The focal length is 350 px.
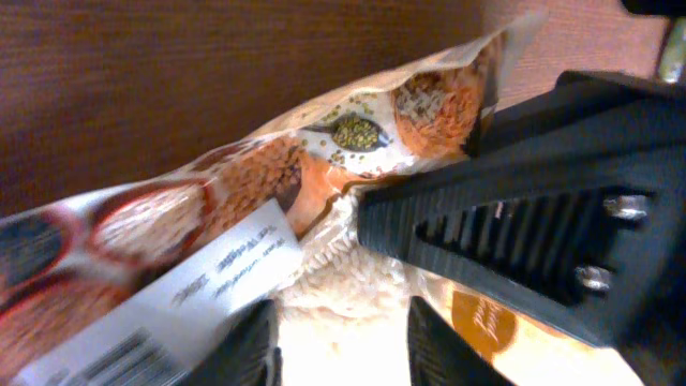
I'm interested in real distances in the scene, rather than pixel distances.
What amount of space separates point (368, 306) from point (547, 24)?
0.526 ft

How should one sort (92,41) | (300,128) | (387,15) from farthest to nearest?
(387,15), (300,128), (92,41)

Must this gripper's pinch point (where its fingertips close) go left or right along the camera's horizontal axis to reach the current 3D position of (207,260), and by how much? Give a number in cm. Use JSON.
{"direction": "left", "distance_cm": 2.9}

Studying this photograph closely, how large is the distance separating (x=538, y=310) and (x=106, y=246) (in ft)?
0.36

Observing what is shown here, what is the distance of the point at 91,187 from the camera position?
0.226 ft

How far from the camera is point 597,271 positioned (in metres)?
0.09

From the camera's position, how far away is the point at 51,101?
61 mm

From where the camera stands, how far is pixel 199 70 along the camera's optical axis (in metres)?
0.07

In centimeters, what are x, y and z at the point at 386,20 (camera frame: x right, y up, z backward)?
(1.3, 5.2, -10.4)

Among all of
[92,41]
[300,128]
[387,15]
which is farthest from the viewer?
[387,15]

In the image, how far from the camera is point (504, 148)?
91 millimetres

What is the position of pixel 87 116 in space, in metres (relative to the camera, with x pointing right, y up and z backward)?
(-0.049, 0.015, -0.065)

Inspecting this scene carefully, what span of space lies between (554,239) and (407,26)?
3.03 inches

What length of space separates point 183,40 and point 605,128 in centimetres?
9.8

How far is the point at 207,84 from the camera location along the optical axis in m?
0.08

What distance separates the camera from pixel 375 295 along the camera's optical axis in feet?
0.35

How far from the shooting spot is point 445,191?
9.1 cm

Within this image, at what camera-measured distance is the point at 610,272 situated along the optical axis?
3.47 inches

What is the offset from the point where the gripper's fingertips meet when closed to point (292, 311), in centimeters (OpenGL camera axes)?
(-1.3, 0.1, 0.0)

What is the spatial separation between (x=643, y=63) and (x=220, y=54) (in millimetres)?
369

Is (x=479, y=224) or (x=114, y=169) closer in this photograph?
(x=114, y=169)

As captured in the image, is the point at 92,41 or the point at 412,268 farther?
the point at 412,268

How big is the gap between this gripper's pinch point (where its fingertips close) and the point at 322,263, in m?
0.01

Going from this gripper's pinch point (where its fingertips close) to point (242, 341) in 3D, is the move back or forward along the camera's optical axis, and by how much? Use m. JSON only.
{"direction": "back", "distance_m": 0.026}

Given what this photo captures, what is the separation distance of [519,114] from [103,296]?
0.12 m

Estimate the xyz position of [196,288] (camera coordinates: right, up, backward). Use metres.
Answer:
(-0.032, -0.021, -0.076)
